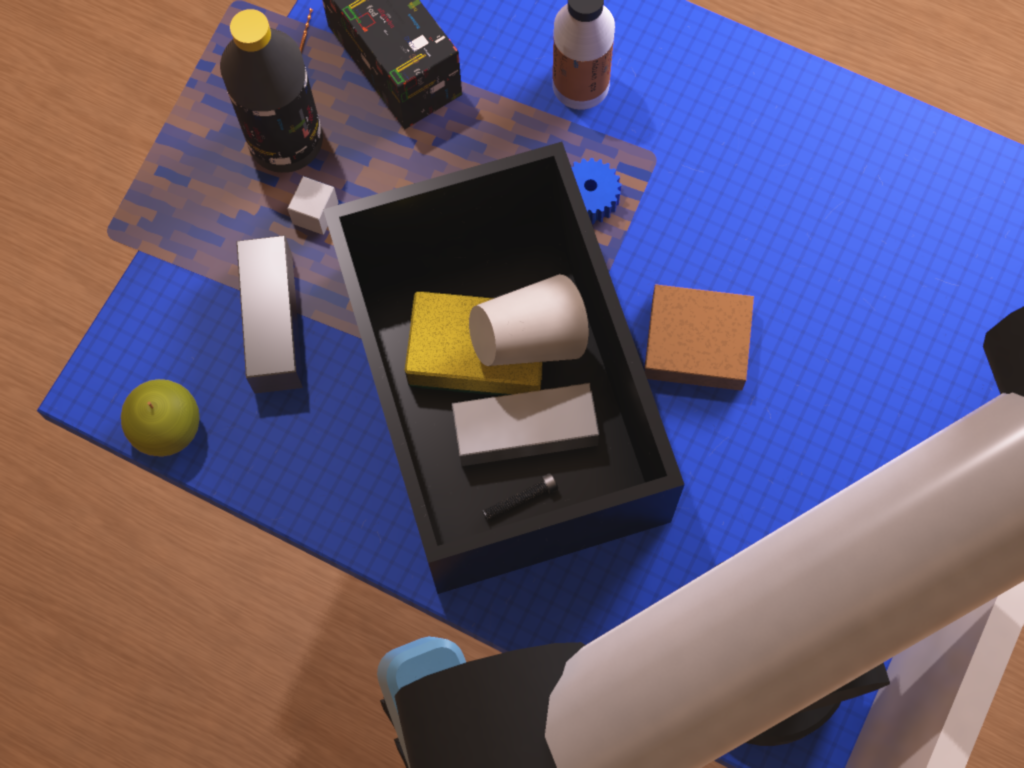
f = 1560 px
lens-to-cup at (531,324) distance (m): 1.22
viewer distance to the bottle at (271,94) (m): 1.26
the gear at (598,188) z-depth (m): 1.35
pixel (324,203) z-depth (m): 1.34
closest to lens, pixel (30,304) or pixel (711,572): pixel (711,572)
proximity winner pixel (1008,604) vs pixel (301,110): pixel (1008,604)
